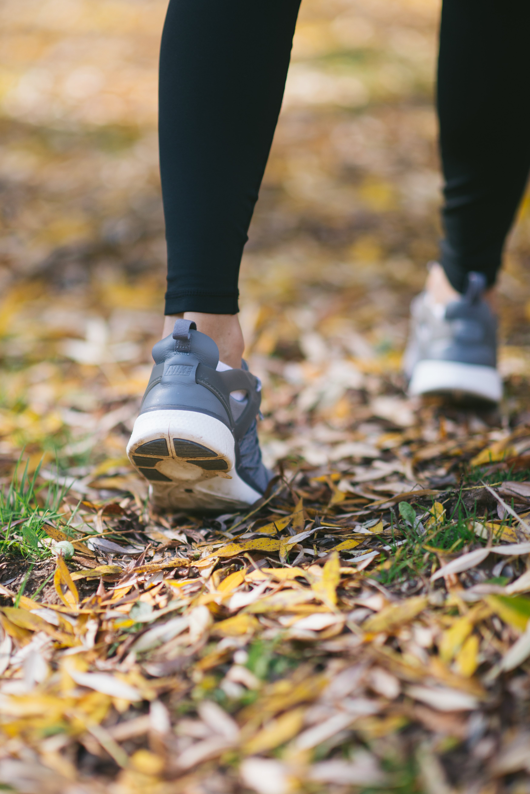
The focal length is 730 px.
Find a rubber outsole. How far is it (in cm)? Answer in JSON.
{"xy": [187, 462], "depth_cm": 66.6}
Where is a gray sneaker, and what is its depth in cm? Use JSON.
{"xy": [199, 428], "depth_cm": 63.5}
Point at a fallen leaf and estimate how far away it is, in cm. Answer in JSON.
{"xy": [443, 698], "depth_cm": 50.2}
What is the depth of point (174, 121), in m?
0.64
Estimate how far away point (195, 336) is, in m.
0.67
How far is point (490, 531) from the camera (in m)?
0.64
